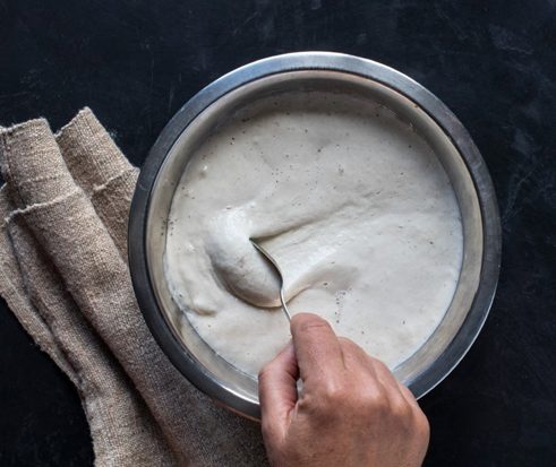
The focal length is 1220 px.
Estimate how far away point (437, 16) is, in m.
0.86
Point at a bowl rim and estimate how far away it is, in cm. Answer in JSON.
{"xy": [325, 66], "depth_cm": 78.4}
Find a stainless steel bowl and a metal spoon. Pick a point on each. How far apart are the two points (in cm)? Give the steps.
Stainless steel bowl: at (326, 79), depth ≈ 80.5 cm
Metal spoon: at (279, 274), depth ≈ 79.4 cm
Gap across the image ≈ 13.2 cm
Depth gap = 80.5 - 79.4 = 1.1 cm
Distance = √(gap across the image² + depth gap²) = √(13.2² + 1.1²) = 13.2 cm
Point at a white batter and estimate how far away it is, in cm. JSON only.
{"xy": [314, 230], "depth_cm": 80.4}
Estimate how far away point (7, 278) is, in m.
0.87
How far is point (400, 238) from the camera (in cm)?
80.3
